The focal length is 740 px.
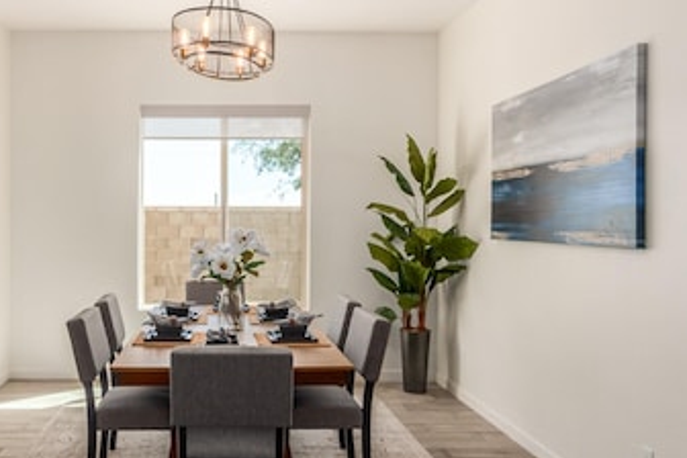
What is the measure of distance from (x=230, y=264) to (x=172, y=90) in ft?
9.20

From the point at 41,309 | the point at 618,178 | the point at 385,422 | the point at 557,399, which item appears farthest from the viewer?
the point at 41,309

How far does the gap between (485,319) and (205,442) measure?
2.80 metres

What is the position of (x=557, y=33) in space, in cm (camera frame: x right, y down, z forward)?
(110, -103, 410)

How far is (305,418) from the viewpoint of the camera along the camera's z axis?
3.39m

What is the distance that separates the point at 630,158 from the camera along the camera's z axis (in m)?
3.33

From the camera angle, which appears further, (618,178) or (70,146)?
(70,146)

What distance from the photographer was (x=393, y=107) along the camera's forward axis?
6.22 m

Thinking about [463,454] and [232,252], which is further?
[463,454]

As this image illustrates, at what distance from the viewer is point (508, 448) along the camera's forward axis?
14.8 feet

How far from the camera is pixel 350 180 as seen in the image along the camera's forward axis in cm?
619

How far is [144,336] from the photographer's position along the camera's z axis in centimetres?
351

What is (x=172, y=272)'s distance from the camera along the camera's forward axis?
6.08 meters

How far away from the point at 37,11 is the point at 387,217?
10.0ft

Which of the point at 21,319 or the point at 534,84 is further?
the point at 21,319

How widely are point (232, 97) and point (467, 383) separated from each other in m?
2.84

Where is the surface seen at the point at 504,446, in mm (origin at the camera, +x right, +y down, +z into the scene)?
(892, 1241, 4544)

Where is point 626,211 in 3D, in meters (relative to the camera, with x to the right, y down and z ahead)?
(1.17, -0.08, 3.37)

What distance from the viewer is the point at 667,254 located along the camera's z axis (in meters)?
3.17

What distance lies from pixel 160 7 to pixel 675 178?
3577mm

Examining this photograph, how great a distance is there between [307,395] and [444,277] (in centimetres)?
221

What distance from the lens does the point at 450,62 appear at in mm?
5958

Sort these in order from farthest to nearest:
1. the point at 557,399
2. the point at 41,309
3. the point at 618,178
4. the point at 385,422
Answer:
the point at 41,309 > the point at 385,422 > the point at 557,399 > the point at 618,178
